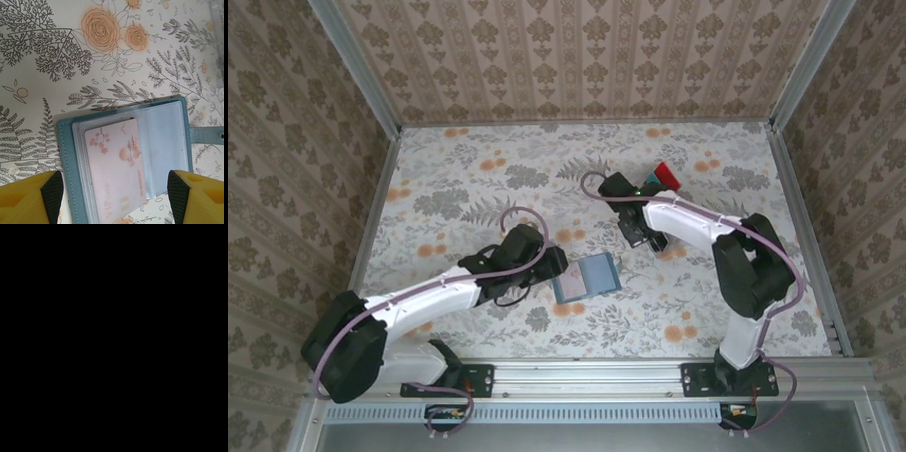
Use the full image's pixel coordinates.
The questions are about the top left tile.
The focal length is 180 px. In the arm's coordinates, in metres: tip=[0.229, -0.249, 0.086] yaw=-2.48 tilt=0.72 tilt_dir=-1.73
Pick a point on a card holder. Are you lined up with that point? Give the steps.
Card holder: pixel (66, 154)
Where the gripper would land if lowered straight down: (73, 157)
Offset right in the image: about -0.005 m
Offset up in the image: about 0.001 m
Image right, in the arm's axes = (cos(yaw), sin(yaw)) = (cos(-2.48), sin(-2.48)) = (-0.789, -0.614)
Image up, in the arm's axes = (-sin(yaw), cos(yaw)) = (0.614, -0.789)
Move = offset right * image right + offset up * image up = -0.005 * (-0.789, -0.614) + 0.001 * (0.614, -0.789) = (0.005, 0.002) m
Goal = tip + move = (0.229, -0.249) + (0.005, 0.002) = (0.234, -0.247) m
Distance to move = sqrt(0.005^2 + 0.002^2) = 0.005 m
Lined up (within 0.02 m)? 0.005 < 0.02, so yes
